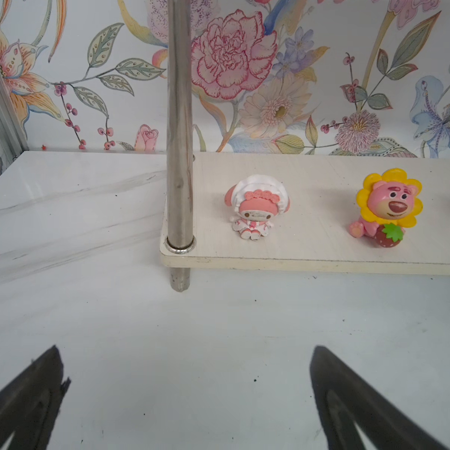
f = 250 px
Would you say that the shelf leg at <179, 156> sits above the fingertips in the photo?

Yes.

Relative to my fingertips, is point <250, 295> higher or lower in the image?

Point <250, 295> is higher in the image.

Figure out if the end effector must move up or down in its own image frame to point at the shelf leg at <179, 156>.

Move the hand up.

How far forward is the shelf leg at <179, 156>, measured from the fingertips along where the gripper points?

Something like 4.8 inches.

